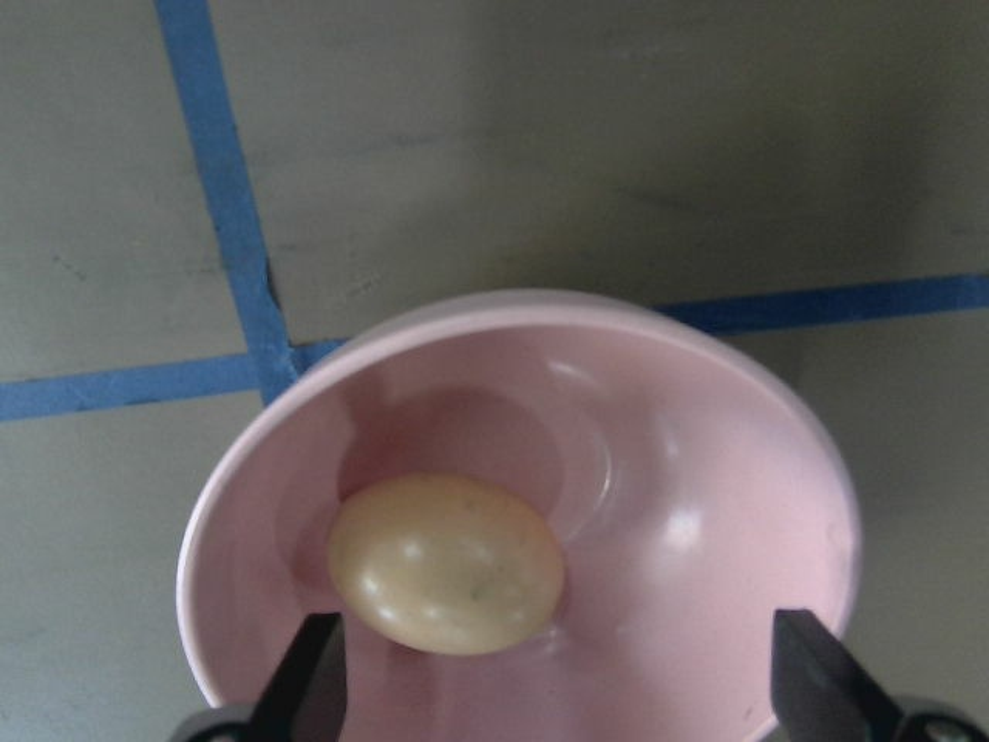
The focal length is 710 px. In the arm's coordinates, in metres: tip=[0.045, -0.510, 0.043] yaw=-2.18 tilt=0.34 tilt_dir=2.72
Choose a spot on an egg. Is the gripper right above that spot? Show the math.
Egg: at (441, 560)
Spot straight below the gripper: (545, 582)
Error right in the picture ≈ -0.025 m
Error up in the picture ≈ 0.011 m
Picture right, in the arm's axes = (cos(yaw), sin(yaw)) = (cos(-2.18), sin(-2.18)) = (-0.572, -0.820)
Picture up, in the arm's axes = (-sin(yaw), cos(yaw)) = (0.820, -0.572)
Move = error right × picture right + error up × picture up = -0.025 × (-0.572, -0.820) + 0.011 × (0.820, -0.572) = (0.023, 0.014) m
Target = tip + move = (0.045, -0.510) + (0.023, 0.014) = (0.068, -0.496) m
Distance to move = √(0.023² + 0.014²) = 0.027 m
Lined up (within 0.02 m)? 0.027 ≥ 0.02, so no
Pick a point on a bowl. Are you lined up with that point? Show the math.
Bowl: at (691, 490)
Spot straight below the gripper: (545, 582)
Error right in the picture ≈ 0.038 m
Error up in the picture ≈ 0.018 m
Picture right, in the arm's axes = (cos(yaw), sin(yaw)) = (cos(-2.18), sin(-2.18)) = (-0.572, -0.820)
Picture up, in the arm's axes = (-sin(yaw), cos(yaw)) = (0.820, -0.572)
Move = error right × picture right + error up × picture up = 0.038 × (-0.572, -0.820) + 0.018 × (0.820, -0.572) = (-0.007, -0.041) m
Target = tip + move = (0.045, -0.510) + (-0.007, -0.041) = (0.038, -0.551) m
Distance to move = √((-0.007)² + (-0.041)²) = 0.042 m
Lined up (within 0.02 m)? 0.042 ≥ 0.02, so no
